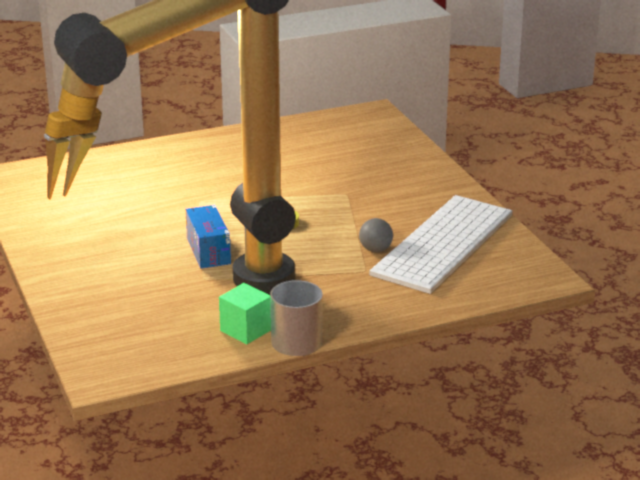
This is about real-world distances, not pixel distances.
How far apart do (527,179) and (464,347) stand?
96.3 cm

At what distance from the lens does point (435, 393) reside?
3.54 m

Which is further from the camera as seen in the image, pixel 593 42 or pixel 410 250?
pixel 593 42

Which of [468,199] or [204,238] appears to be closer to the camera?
[204,238]

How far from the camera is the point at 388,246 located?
9.423 ft

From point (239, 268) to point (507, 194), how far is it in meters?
1.82

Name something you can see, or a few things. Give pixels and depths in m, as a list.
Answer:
- ball [376, 235]: 2.848 m
- mug [296, 318]: 2.537 m

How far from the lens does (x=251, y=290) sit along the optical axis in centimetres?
262.7

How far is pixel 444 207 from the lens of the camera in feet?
9.91

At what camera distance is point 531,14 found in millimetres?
4908

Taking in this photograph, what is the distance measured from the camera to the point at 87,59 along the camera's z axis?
7.647 feet

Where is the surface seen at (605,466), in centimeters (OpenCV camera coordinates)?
(63.5, 50.4, 329.9)

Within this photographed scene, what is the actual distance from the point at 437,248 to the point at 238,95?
132.0 centimetres

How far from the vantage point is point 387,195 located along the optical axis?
3.10 metres

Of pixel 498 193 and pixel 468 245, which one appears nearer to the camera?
pixel 468 245

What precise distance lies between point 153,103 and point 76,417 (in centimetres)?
267.5

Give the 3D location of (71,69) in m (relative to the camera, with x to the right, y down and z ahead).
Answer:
(-0.394, -0.271, 2.354)

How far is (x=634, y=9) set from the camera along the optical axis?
5307mm
